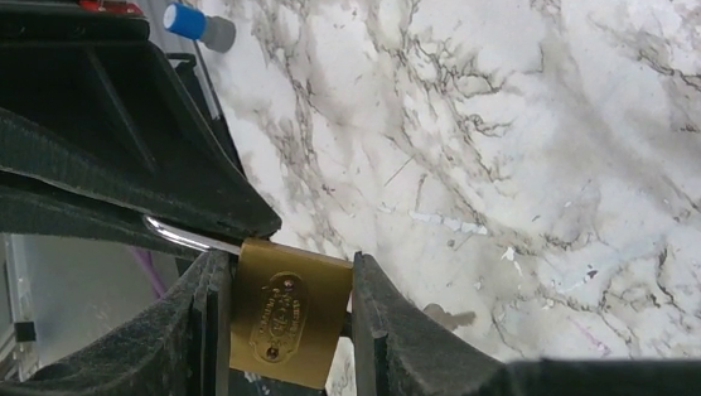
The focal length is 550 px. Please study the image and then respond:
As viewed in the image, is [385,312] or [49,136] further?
[49,136]

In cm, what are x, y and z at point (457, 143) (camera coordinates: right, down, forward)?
(6.8, -3.5, 35.6)

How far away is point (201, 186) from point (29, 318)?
79.8cm

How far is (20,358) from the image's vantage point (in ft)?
2.576

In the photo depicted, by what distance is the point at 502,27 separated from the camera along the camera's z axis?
344mm

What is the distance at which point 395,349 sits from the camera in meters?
0.081

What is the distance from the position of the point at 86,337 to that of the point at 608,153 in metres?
0.631

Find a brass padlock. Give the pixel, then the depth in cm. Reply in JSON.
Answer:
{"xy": [290, 318], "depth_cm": 14.7}

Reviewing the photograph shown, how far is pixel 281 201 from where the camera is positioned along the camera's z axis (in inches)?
18.08

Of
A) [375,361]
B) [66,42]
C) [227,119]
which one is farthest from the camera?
[227,119]

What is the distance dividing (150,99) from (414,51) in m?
0.251

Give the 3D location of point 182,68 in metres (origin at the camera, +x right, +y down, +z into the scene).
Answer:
(-0.176, -0.135, 0.559)

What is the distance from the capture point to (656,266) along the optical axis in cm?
27.8

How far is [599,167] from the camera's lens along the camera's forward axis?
0.299m

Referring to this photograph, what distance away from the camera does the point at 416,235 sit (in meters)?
0.369

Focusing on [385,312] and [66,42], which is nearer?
[385,312]

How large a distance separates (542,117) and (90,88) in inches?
9.83

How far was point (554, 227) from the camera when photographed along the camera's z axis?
0.312 m
